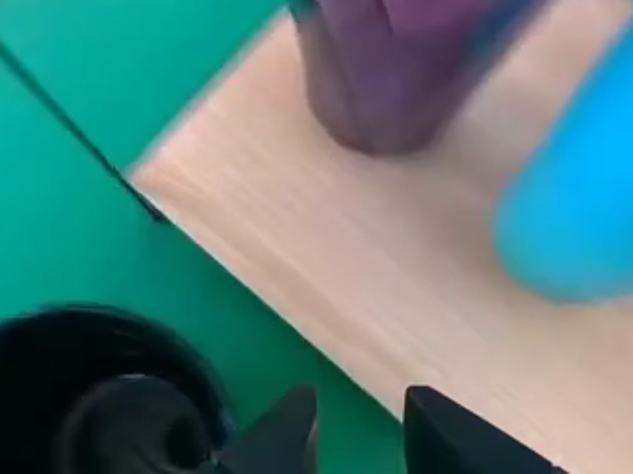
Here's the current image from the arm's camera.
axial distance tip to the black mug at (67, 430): 6 in.
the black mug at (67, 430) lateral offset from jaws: Left 5 in.
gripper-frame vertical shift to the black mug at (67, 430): Down 4 in.
